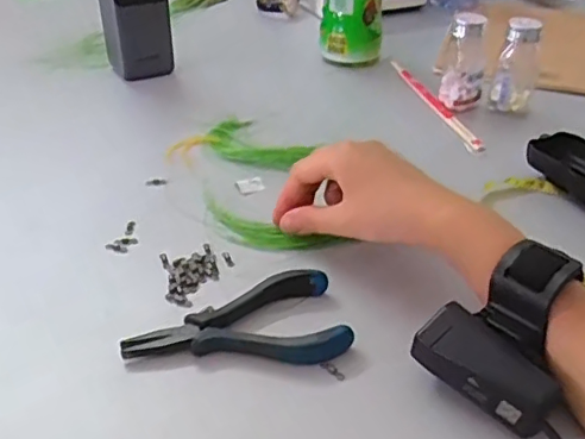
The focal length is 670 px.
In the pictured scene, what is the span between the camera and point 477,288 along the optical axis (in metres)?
0.360

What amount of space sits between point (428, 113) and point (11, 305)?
1.245ft

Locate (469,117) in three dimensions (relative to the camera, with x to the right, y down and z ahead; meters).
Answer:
(0.161, -0.093, 0.601)

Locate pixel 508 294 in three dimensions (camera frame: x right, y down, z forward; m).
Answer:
(0.111, 0.039, 0.338)

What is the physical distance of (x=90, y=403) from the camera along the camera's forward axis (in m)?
0.342

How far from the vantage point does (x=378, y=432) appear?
1.126 ft

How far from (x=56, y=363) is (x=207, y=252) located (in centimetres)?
11.8

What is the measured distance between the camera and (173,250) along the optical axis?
1.443 feet

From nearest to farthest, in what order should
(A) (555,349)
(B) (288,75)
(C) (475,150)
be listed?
(A) (555,349)
(C) (475,150)
(B) (288,75)

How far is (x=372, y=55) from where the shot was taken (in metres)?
0.685

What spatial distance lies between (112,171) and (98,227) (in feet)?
0.235

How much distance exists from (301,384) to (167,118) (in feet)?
1.061

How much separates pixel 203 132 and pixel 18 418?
297mm

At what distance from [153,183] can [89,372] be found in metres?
0.184

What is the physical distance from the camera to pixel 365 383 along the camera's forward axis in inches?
13.80

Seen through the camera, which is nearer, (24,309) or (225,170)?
(24,309)

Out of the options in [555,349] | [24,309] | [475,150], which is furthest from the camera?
[475,150]

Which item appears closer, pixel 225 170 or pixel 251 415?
pixel 251 415

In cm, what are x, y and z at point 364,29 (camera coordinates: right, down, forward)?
(7.1, -18.8, 65.9)

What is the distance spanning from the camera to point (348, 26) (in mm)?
661

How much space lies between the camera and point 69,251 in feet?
1.420

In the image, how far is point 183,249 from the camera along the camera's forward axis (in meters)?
0.441

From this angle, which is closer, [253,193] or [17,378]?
[17,378]
